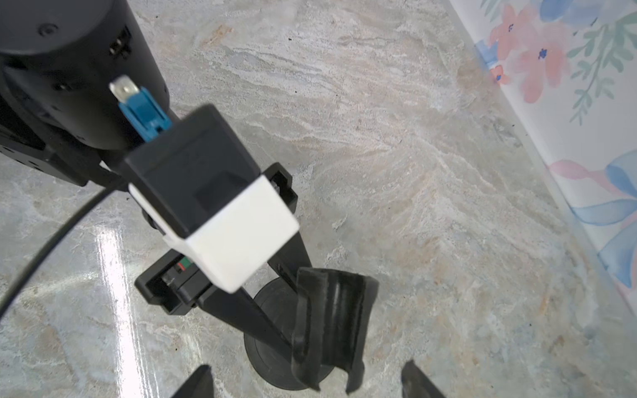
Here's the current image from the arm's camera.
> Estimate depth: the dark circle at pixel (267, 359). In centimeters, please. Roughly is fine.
29 cm.
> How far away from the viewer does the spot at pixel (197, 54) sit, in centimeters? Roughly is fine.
42 cm.
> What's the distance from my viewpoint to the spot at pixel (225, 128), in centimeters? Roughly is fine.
8 cm.
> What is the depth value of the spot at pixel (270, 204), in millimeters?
87 mm.
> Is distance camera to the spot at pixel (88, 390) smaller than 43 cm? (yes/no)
Yes.
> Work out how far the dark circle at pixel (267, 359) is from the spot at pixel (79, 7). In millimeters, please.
292 mm.
